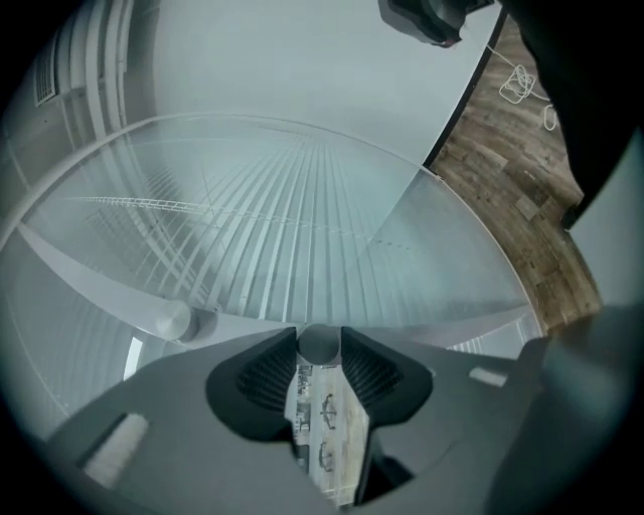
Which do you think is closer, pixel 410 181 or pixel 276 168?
pixel 276 168

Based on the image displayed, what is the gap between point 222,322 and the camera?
96 mm

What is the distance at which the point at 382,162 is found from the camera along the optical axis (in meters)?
0.60

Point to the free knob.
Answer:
[175, 322]

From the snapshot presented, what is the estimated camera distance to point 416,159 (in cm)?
79.9

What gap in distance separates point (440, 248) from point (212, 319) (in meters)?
0.43

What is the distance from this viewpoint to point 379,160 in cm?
60.1

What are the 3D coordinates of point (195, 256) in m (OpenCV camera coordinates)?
(-0.152, 0.001, 0.152)

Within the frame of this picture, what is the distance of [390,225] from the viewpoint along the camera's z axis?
30.5 cm

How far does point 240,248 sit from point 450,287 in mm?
362

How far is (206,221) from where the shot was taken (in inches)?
7.21

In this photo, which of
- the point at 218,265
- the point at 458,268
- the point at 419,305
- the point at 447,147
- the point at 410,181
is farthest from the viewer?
the point at 447,147

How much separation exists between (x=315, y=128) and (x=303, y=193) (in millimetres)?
701

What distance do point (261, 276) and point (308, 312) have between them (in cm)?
6.6

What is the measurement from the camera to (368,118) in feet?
2.13

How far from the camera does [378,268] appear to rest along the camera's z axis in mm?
219

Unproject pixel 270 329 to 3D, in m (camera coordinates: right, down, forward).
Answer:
(-0.039, 0.054, 0.103)

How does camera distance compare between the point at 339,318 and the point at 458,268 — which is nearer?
the point at 339,318
